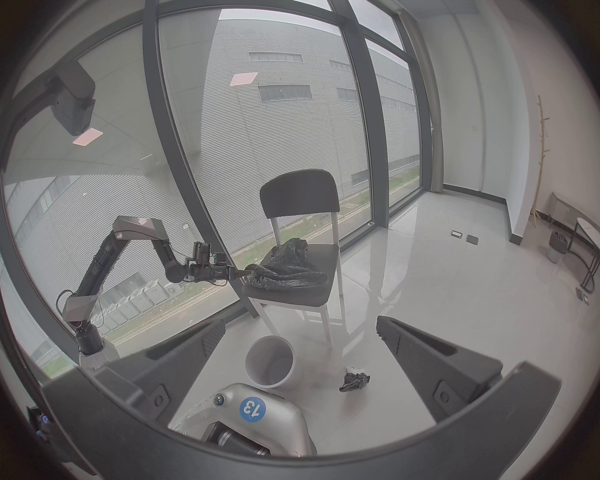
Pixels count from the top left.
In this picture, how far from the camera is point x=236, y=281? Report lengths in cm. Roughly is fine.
87 cm

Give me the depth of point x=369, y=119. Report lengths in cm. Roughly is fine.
114 cm

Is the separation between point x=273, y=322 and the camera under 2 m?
Yep

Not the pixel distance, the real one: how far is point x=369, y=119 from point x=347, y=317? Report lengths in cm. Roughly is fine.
157 cm

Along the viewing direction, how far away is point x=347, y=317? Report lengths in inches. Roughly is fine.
35 in

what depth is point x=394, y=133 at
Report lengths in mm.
1441 mm

